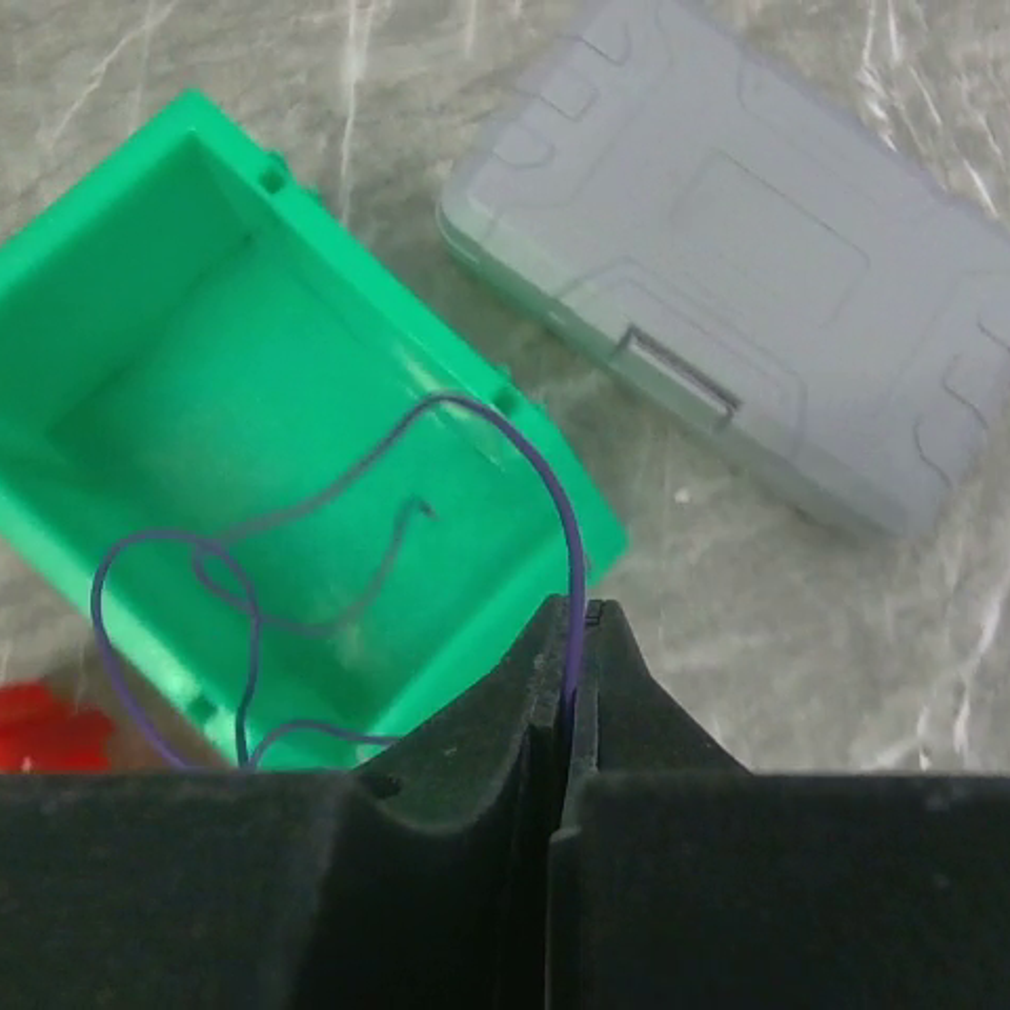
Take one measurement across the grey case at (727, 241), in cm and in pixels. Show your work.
True span ≈ 19.3 cm
Endpoints: (518, 91), (986, 428)
Span in pixels = sqrt((986 - 518)^2 + (428 - 91)^2) = 577 px
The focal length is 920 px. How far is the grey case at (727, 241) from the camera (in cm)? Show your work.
Depth = focal length * true span / span in pixels = 920 * 19.3 / 577 = 30.8 cm
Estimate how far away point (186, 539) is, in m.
0.305
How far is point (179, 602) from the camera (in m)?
0.269
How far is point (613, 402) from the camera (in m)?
0.339
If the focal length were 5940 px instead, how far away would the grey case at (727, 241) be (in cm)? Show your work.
Depth = focal length * true span / span in pixels = 5940 * 19.3 / 577 = 198.7 cm
